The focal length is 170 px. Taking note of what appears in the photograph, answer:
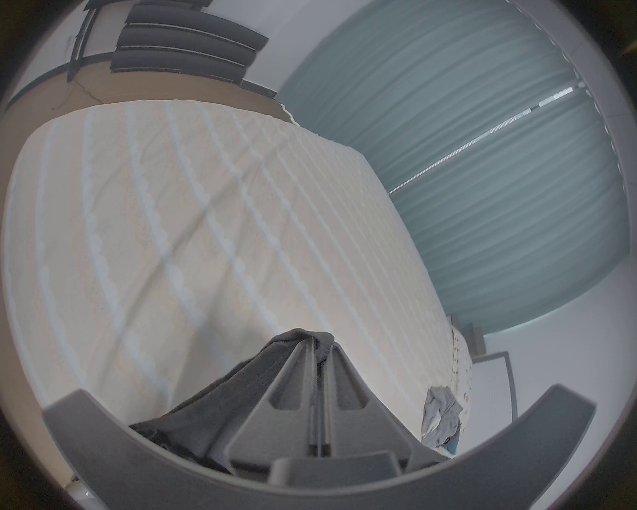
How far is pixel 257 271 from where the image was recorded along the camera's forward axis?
0.240m

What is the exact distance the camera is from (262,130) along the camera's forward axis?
382 millimetres

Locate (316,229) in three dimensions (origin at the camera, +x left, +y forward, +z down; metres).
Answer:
(0.003, 0.374, -0.055)

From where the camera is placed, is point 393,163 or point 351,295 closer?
point 351,295

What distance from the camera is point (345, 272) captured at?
0.387 metres

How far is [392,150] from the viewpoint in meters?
1.216

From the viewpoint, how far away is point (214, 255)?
203mm

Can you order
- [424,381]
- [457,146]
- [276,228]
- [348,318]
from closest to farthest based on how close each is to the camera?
[276,228] → [348,318] → [424,381] → [457,146]

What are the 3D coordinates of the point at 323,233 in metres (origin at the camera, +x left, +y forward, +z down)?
(-0.014, 0.387, -0.049)

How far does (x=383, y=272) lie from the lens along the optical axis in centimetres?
53.2

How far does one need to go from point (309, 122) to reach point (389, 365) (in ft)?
6.593

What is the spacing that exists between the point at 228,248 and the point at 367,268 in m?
0.361

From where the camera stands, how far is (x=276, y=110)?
1533 millimetres

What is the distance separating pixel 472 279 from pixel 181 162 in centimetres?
189.7

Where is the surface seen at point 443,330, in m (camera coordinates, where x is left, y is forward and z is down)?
(-0.812, 0.906, 0.490)

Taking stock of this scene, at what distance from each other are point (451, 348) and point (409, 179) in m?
1.331

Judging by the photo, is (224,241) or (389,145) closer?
(224,241)

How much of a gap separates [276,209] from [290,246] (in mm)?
78

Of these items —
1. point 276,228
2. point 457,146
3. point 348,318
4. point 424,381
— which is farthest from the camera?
point 457,146

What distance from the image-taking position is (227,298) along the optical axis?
197 millimetres

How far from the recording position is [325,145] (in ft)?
2.125

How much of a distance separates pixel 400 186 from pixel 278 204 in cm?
131.8

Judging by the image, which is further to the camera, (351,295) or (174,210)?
(351,295)
